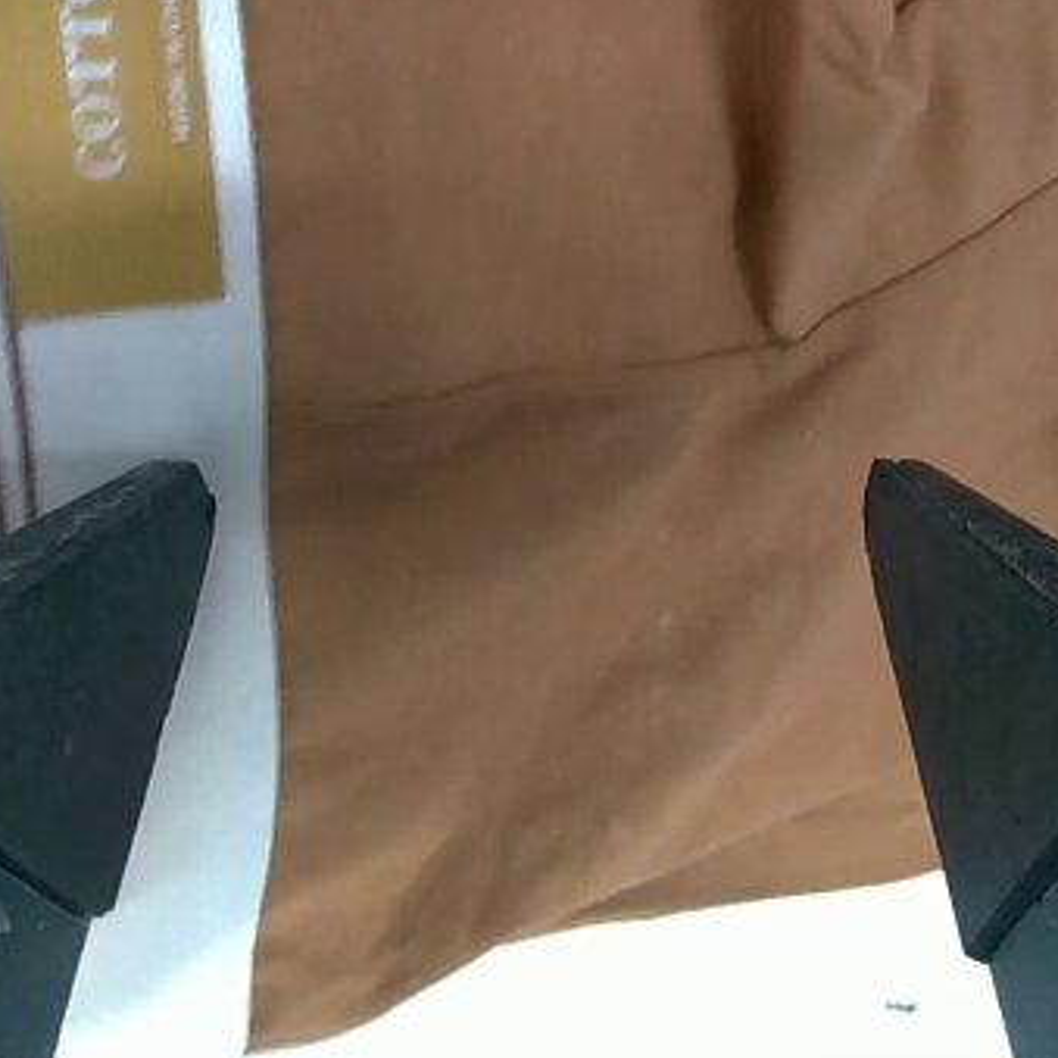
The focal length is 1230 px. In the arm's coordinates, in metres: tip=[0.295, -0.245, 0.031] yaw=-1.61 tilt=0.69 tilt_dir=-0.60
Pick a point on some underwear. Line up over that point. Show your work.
Underwear: pixel (635, 145)
Where the gripper would land: (486, 433)
Error right in the picture ≈ 0.022 m
Error up in the picture ≈ 0.037 m
Picture right, in the arm's axes = (cos(yaw), sin(yaw)) = (cos(-1.61), sin(-1.61)) = (-0.039, -0.999)
Picture up, in the arm's axes = (-sin(yaw), cos(yaw)) = (0.999, -0.039)
Move = error right · picture right + error up · picture up = 0.022 · (-0.039, -0.999) + 0.037 · (0.999, -0.039) = (0.036, -0.023) m
Goal = tip + move = (0.295, -0.245) + (0.036, -0.023) = (0.331, -0.268) m
Distance to move = √(0.036² + (-0.023)²) = 0.043 m
Already lined up (within 0.02 m)? 0.043 ≥ 0.02, so no
